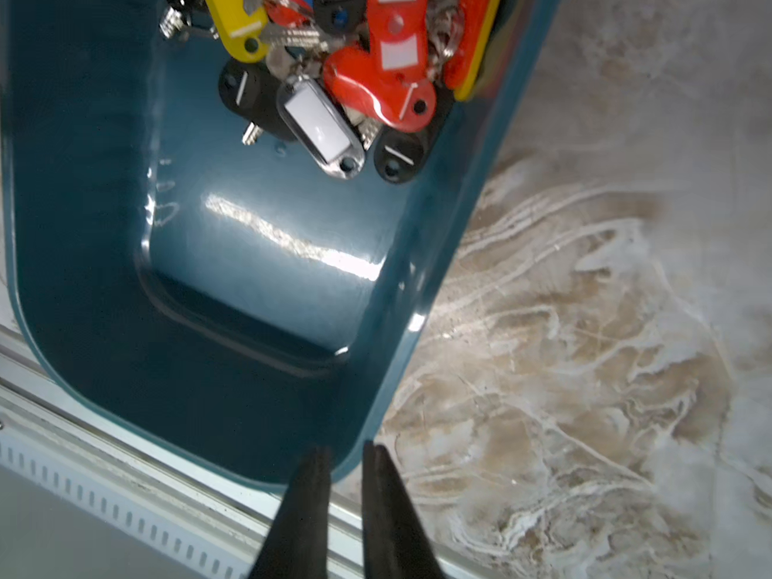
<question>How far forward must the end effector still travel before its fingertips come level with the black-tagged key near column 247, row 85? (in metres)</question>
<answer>Approx. 0.127 m</answer>
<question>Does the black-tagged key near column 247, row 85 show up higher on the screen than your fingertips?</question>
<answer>Yes</answer>
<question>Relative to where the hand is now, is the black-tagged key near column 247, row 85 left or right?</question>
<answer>Left</answer>
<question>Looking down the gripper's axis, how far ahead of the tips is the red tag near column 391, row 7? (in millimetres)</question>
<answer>Approx. 102 mm</answer>
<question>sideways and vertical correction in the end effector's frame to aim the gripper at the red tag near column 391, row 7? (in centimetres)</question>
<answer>Right by 1.5 cm / up by 9.5 cm</answer>
